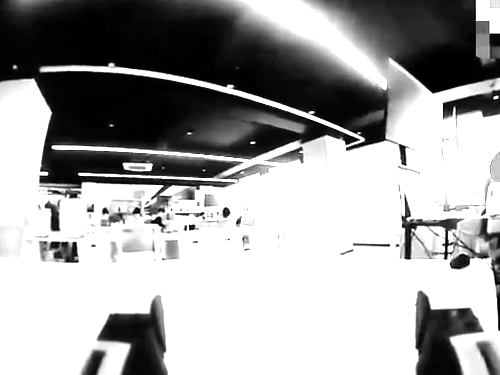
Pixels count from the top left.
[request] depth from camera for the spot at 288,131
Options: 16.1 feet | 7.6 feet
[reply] 16.1 feet
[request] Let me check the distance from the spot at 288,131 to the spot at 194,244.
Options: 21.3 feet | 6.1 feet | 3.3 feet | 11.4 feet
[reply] 11.4 feet
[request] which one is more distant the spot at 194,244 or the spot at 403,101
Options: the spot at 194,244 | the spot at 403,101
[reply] the spot at 194,244
